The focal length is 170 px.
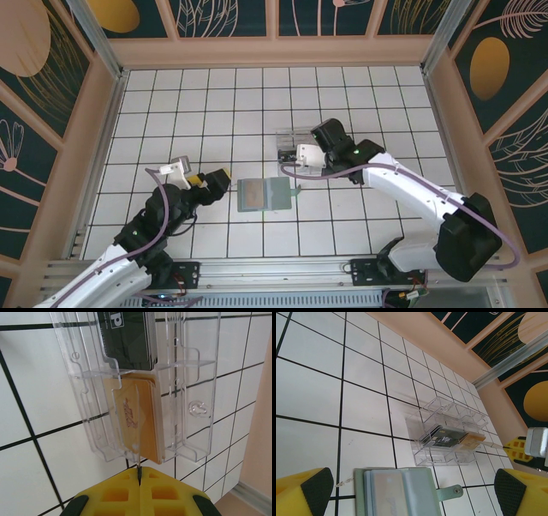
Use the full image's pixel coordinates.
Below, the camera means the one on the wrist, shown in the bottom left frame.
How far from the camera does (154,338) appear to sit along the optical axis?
0.123 meters

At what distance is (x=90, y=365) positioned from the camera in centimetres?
17.8

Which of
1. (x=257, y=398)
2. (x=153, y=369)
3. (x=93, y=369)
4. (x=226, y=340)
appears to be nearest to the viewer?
(x=153, y=369)

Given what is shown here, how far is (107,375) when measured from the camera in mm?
159

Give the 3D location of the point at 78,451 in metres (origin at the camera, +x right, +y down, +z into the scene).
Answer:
(-0.069, 0.043, 0.202)

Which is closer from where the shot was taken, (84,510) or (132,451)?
(84,510)

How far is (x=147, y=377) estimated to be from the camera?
0.136m

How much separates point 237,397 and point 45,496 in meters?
0.409

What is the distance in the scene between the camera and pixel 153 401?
140 millimetres

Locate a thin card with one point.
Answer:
(139, 462)

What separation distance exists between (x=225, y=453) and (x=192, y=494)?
0.432m

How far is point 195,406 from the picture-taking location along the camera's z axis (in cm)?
30.3

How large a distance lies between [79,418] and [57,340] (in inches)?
3.23

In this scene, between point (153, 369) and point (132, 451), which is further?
point (132, 451)

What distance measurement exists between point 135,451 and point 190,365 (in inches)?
6.63

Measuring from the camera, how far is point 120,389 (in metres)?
0.155

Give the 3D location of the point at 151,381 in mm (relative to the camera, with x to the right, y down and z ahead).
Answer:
(12, -28, 136)

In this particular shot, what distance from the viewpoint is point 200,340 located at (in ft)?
0.849
